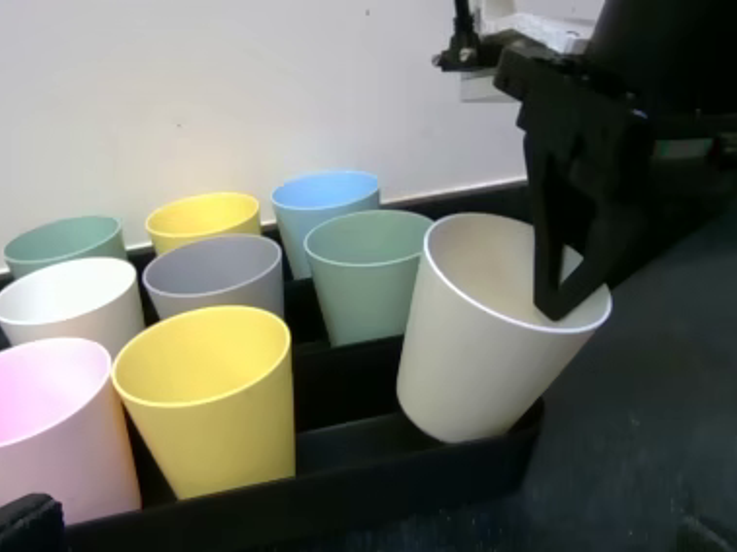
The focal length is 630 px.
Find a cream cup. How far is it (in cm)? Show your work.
Position in the image: (483, 331)
Opposite edges: (416, 280), (549, 386)
Apparent size = √((549 - 416)² + (386 - 280)²) = 170 px
Real size ≈ 6.9 cm
Distance = focal length · real size / apparent size = 630 · 6.9 / 170 = 25.6 cm
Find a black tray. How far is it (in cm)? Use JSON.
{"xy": [308, 496], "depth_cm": 28.0}
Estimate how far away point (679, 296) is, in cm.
45.3
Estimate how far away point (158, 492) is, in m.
0.327
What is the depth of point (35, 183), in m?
0.483
